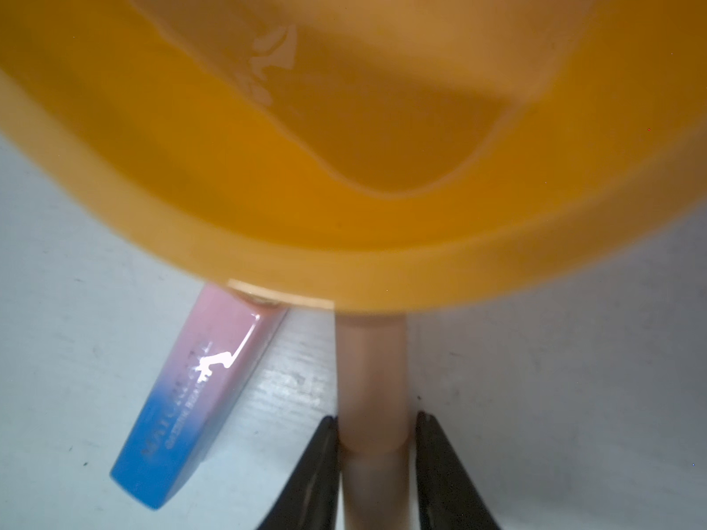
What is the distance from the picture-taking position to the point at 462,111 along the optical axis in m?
0.08

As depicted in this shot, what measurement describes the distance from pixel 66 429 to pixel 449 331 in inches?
5.69

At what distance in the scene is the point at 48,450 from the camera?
0.398ft

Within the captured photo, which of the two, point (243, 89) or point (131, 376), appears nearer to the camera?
point (243, 89)

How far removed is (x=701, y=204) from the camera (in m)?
0.07

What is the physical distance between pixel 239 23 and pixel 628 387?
5.97 inches

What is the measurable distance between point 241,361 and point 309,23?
0.299ft

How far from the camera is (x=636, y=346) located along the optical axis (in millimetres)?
82

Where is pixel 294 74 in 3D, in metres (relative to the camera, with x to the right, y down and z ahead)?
(-0.017, -0.052, 0.088)

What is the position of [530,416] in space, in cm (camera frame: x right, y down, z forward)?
(5.5, 4.4, 8.9)

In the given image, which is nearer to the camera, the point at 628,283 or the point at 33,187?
the point at 628,283

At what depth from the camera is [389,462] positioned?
0.267 ft

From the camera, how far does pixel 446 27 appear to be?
0.08m

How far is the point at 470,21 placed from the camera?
0.256 ft

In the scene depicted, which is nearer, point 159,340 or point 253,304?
point 253,304

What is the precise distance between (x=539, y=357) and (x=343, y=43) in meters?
0.10

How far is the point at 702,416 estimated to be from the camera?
80 mm

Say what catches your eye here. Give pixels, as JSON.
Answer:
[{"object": "peach lipstick", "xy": [372, 367]}, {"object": "storage box", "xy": [358, 137]}]
